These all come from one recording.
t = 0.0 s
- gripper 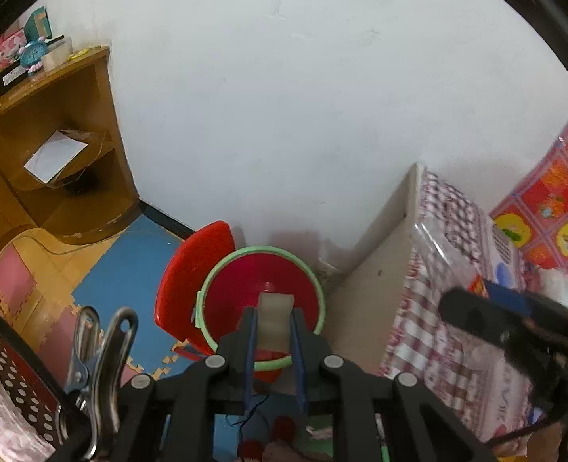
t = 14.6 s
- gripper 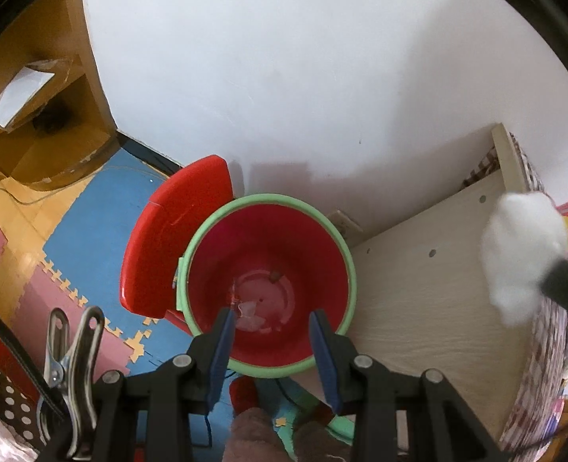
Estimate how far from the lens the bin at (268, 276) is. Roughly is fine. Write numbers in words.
Fifty-five centimetres.
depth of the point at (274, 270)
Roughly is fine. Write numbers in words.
Fifty-four centimetres.
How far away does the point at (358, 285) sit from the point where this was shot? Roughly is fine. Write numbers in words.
Forty-four centimetres.
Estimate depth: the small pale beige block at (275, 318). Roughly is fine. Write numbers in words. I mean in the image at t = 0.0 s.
Twelve centimetres.
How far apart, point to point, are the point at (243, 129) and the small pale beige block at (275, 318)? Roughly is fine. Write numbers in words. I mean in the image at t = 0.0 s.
Forty-six centimetres.
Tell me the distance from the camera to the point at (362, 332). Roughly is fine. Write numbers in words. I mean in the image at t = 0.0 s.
Thirty-five centimetres.
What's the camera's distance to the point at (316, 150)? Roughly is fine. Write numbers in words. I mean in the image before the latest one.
Forty-five centimetres.
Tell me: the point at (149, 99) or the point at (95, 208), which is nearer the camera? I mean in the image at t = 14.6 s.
The point at (149, 99).
